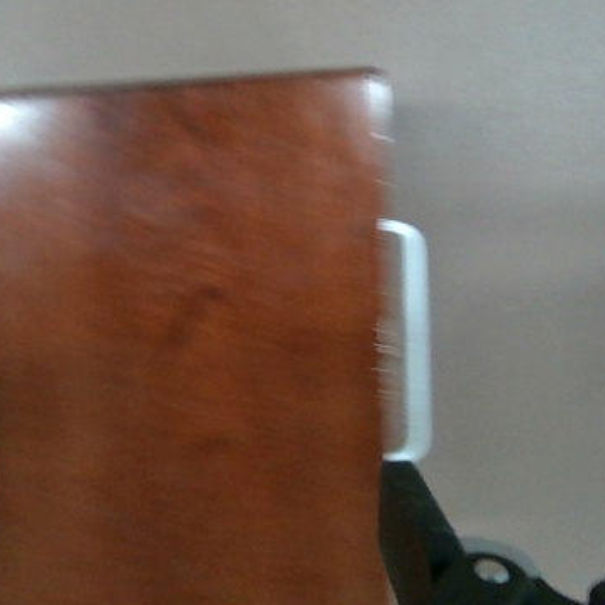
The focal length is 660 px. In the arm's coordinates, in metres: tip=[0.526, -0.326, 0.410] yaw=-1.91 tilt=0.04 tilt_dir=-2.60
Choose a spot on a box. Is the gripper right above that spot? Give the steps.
Box: at (163, 344)
Where the gripper would land: (196, 316)
Gap right in the image ≈ -0.019 m
Gap up in the image ≈ -0.016 m
Image right, in the arm's axes = (cos(yaw), sin(yaw)) = (cos(-1.91), sin(-1.91)) = (-0.333, -0.943)
Image up, in the arm's axes = (-sin(yaw), cos(yaw)) = (0.943, -0.333)
Move = gap right × image right + gap up × image up = -0.019 × (-0.333, -0.943) + (-0.016) × (0.943, -0.333) = (-0.009, 0.023) m
New position = tip + move = (0.526, -0.326) + (-0.009, 0.023) = (0.517, -0.303) m
Length of the move = √((-0.009)² + 0.023²) = 0.025 m
Lined up (within 0.02 m)? 0.025 ≥ 0.02, so no
